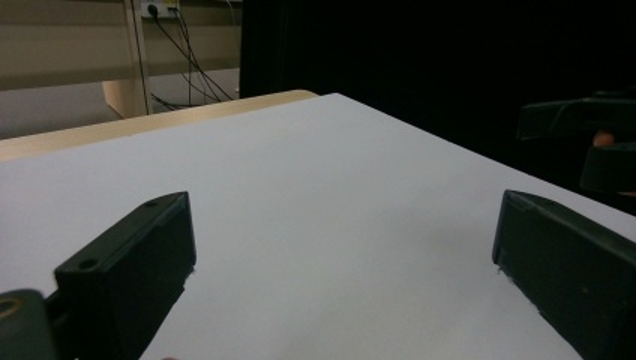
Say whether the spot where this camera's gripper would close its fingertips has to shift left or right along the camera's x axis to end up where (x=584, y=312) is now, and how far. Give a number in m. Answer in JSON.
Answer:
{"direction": "right", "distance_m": 0.038}

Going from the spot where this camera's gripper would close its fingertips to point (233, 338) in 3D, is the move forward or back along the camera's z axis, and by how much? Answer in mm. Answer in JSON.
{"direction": "forward", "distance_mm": 104}

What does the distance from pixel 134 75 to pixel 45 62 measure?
33.3 centimetres

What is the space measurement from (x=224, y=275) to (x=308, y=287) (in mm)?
68

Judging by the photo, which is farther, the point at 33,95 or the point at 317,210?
the point at 33,95

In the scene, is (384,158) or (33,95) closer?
(384,158)

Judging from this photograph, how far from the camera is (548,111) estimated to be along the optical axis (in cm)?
22.4

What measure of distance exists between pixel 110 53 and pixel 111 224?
5.042 feet

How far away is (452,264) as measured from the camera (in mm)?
297

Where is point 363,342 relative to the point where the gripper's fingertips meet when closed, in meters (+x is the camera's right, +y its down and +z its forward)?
(0.022, 0.106, 0.113)

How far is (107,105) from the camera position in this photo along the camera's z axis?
2.038 metres

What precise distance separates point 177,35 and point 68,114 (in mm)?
866

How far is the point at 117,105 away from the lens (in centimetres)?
189.7

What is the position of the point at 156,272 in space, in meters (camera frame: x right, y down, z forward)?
(-0.036, 0.021, 0.073)

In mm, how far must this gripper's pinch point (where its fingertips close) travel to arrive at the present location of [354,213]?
237

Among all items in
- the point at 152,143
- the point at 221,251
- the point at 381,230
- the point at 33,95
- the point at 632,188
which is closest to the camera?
the point at 632,188

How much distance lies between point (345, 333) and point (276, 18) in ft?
4.489

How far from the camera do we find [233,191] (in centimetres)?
35.6

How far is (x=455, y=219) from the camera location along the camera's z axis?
13.94 inches

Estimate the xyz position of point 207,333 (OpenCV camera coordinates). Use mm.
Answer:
(-74, 103, 218)

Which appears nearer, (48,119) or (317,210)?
(317,210)

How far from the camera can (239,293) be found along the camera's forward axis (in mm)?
248

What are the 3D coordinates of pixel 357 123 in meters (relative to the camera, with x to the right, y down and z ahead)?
(0.067, -0.096, 0.552)

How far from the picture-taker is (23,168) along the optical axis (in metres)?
0.341

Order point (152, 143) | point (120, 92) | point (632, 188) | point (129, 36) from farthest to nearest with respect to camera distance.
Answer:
1. point (120, 92)
2. point (129, 36)
3. point (152, 143)
4. point (632, 188)

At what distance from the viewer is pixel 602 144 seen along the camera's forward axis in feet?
0.707

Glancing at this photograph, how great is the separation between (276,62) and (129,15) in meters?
0.692
